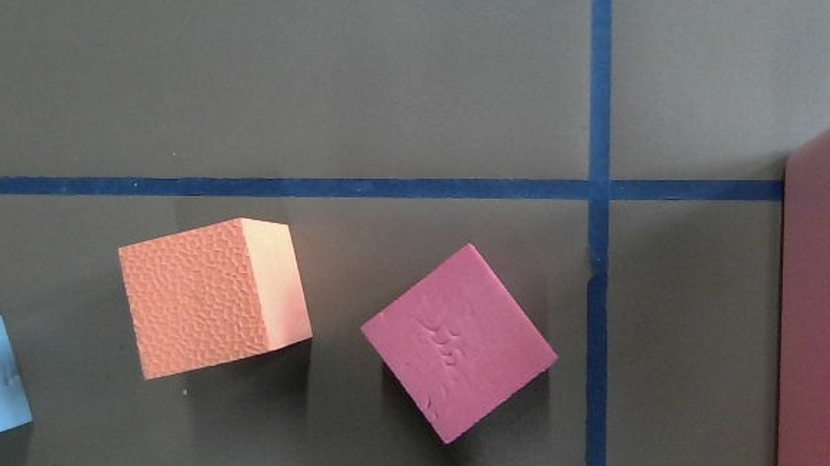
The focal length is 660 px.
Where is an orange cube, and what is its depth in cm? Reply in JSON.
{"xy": [213, 290], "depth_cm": 28.9}
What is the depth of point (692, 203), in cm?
32.5
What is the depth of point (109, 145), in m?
0.360
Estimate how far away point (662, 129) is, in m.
0.327
